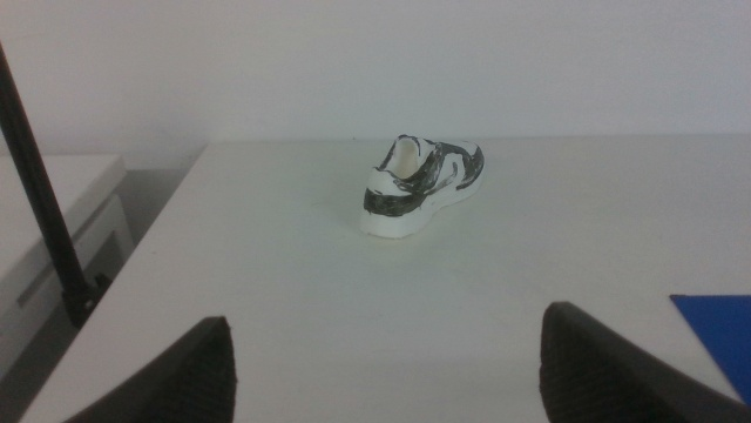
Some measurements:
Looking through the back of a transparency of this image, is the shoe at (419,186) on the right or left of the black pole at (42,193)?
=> left
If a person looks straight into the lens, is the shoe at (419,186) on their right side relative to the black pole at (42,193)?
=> no
